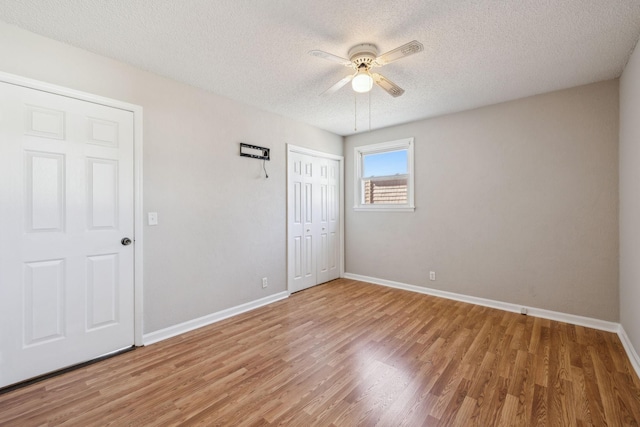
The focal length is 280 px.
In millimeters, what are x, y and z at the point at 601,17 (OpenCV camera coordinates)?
(1870, -1302, 1849)

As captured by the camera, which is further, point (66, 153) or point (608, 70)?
point (608, 70)

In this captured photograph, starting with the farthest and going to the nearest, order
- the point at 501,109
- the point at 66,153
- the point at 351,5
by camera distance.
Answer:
1. the point at 501,109
2. the point at 66,153
3. the point at 351,5

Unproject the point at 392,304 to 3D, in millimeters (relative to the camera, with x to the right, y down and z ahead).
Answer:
(921, 1156, 3535)

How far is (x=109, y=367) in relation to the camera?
2.17 metres

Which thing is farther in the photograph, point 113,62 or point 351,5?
point 113,62

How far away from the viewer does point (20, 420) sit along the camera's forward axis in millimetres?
1617

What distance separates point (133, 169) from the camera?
2451 mm

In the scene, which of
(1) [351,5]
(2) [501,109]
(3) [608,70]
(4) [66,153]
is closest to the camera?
(1) [351,5]

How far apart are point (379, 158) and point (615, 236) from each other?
9.46 ft

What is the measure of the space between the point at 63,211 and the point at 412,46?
2.79 metres

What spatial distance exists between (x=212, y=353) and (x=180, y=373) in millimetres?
318

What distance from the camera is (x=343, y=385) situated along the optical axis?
76.2 inches

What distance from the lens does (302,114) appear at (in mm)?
3744

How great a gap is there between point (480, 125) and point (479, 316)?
2.30 m

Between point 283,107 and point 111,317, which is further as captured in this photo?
point 283,107

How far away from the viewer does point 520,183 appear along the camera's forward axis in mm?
3217

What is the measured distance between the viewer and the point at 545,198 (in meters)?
3.07

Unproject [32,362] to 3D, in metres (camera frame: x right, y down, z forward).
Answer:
(-2.07, 1.07, 2.00)

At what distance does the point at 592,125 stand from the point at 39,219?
4.95 metres

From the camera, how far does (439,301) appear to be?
3.65m

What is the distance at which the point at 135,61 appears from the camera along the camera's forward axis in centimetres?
240

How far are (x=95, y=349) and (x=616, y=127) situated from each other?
201 inches
